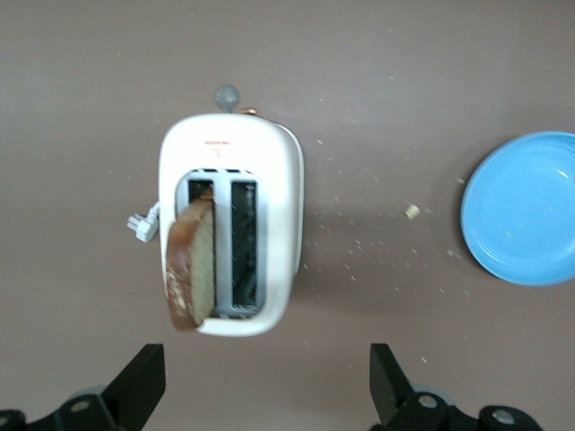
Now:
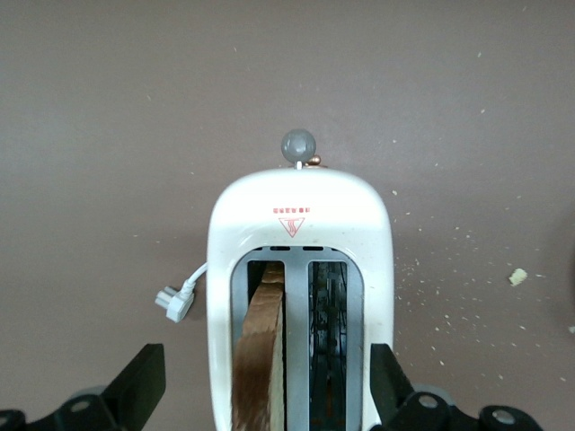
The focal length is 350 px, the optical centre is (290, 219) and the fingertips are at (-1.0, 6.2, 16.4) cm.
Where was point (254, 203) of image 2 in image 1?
[192, 137]
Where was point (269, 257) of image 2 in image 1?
[203, 177]
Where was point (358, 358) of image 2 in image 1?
[263, 250]
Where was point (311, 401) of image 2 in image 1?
[235, 283]
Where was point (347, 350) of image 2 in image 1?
[257, 246]
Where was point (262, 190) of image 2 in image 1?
[197, 128]
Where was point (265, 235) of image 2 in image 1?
[199, 160]
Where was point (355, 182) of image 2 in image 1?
[263, 123]
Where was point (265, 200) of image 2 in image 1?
[199, 135]
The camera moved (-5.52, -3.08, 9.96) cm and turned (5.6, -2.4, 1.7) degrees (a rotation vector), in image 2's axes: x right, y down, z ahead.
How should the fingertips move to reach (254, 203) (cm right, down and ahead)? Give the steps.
In image 1: (192, 137)
Lens distortion: small
Without the rotation = (192, 137) rotated by (-5.6, 2.4, -1.7) degrees = (207, 176)
Disparity in x = 207 − 254 = -47 px
Pixels from centre = 207 − 290 = -83 px
Depth = (focal length × move right − pixels from centre × move ahead) / disparity = (350 × (-5.52) − (-83) × 9.96) / (-47) = (-1932 − (-826.68)) / (-47) = -1105.32 / (-47) = 23.5 cm
Right of the camera = (x − centre x) × depth / focal length = (254 − 290) × 23.5 / 350 = -2.4 cm
Down from the camera = (y − centre y) × depth / focal length = (203 − 219) × 23.5 / 350 = -1.1 cm
From the fingertips = (right, down, depth) − fingertips = (-2.4, -1.1, 23.5) − (-1.0, 6.2, 16.4) = (-1.4, -7.3, 7.1) cm
Between the fingers? no
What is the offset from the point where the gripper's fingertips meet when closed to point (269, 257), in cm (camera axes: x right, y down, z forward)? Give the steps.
In image 1: (203, 177)
Lens distortion: small
Without the rotation = (203, 177) rotated by (-5.6, 2.4, -1.7) degrees = (218, 214)
Disparity in x = 218 − 269 = -51 px
Pixels from centre = 218 − 290 = -72 px
Depth = (focal length × move right − pixels from centre × move ahead) / disparity = (350 × (-5.52) − (-72) × 9.96) / (-51) = (-1932 − (-717.12)) / (-51) = -1214.88 / (-51) = 23.8 cm
Right of the camera = (x − centre x) × depth / focal length = (269 − 290) × 23.8 / 350 = -1.4 cm
Down from the camera = (y − centre y) × depth / focal length = (257 − 219) × 23.8 / 350 = 2.6 cm
From the fingertips = (right, down, depth) − fingertips = (-1.4, 2.6, 23.8) − (-1.0, 6.2, 16.4) = (-0.4, -3.6, 7.4) cm
Between the fingers? no
